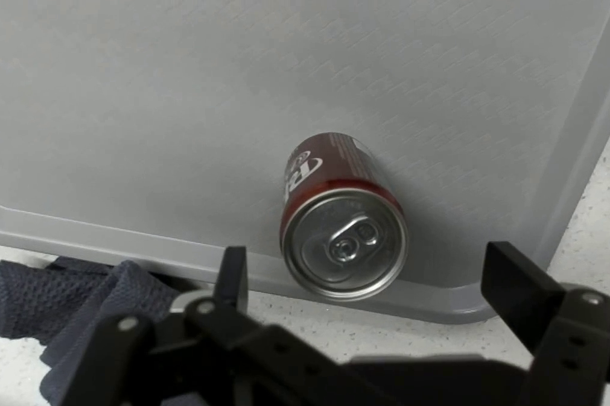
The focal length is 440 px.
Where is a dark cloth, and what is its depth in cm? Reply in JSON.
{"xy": [46, 305], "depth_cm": 28.8}
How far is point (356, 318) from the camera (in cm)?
32.8
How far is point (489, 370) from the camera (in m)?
0.09
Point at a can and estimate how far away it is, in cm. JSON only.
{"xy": [344, 227], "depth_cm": 18.5}
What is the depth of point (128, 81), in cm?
26.7
